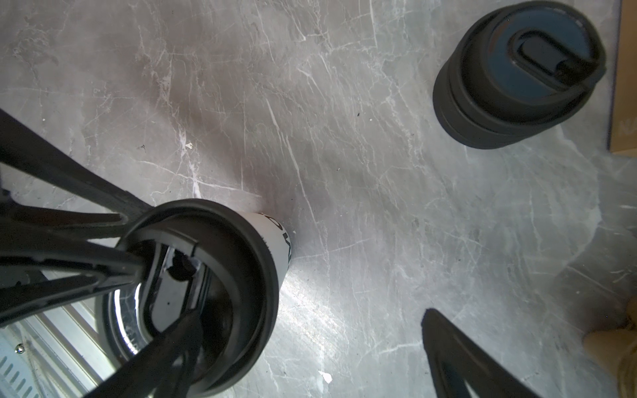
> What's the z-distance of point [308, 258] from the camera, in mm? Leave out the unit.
212
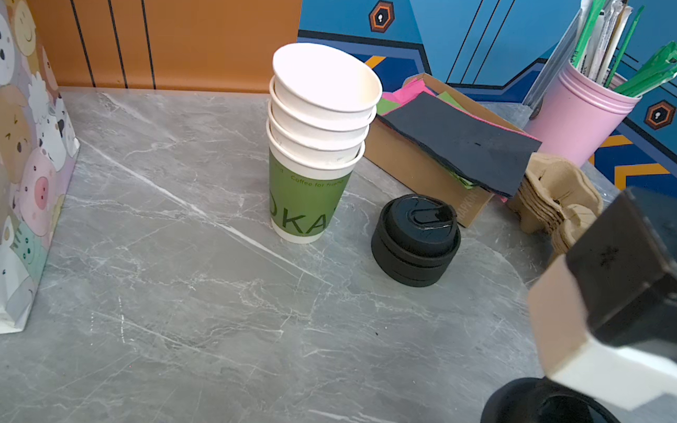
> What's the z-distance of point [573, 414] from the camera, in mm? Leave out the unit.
172
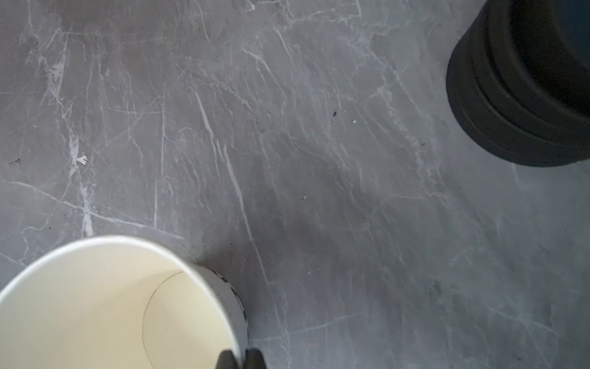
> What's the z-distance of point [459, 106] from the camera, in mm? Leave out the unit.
200
